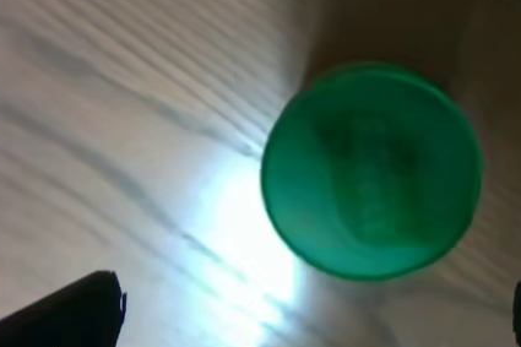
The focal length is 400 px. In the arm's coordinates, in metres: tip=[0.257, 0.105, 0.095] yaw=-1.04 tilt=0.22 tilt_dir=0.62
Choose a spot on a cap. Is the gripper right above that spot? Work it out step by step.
Cap: at (372, 169)
Going straight down, the gripper lands at: (318, 248)
Gap right in the image ≈ 0.015 m
Gap up in the image ≈ 0.025 m
Image right, in the arm's axes = (cos(yaw), sin(yaw)) = (cos(-1.04), sin(-1.04)) = (0.506, -0.862)
Image up, in the arm's axes = (-sin(yaw), cos(yaw)) = (0.862, 0.506)
Move = gap right × image right + gap up × image up = 0.015 × (0.506, -0.862) + 0.025 × (0.862, 0.506) = (0.029, 0.000) m
Target = tip + move = (0.257, 0.105) + (0.029, 0.000) = (0.286, 0.105) m
Distance to move = √(0.029² + 0.000²) = 0.029 m
Lined up (within 0.02 m)? 0.029 ≥ 0.02, so no
